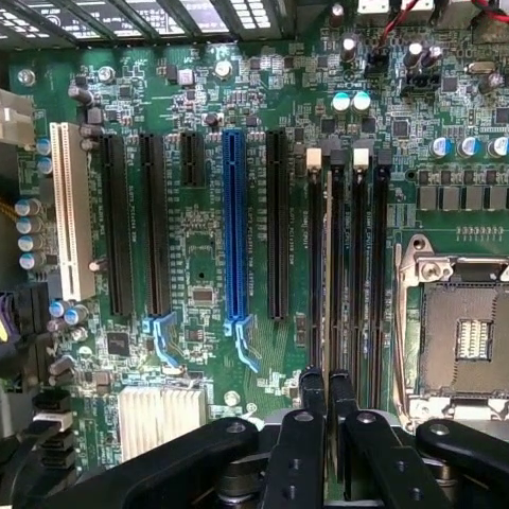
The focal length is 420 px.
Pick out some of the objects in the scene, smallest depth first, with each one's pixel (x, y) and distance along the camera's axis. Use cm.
silver capacitor: [494, 81], 17.7 cm
silver capacitor: [432, 55], 17.7 cm
black memory slot: [338, 158], 17.9 cm
silver capacitor: [413, 55], 17.9 cm
silver capacitor: [349, 41], 17.9 cm
black memory slot: [379, 199], 19.4 cm
white expansion slot: [70, 172], 19.5 cm
black expansion slot: [192, 152], 19.6 cm
silver capacitor: [80, 94], 19.6 cm
black memory slot: [358, 205], 19.6 cm
black memory slot: [152, 148], 19.7 cm
black memory slot: [277, 176], 19.8 cm
black memory slot: [315, 196], 19.8 cm
black expansion slot: [113, 174], 20.2 cm
silver capacitor: [25, 207], 20.7 cm
white expansion slot: [150, 418], 21.7 cm
silver capacitor: [64, 364], 21.9 cm

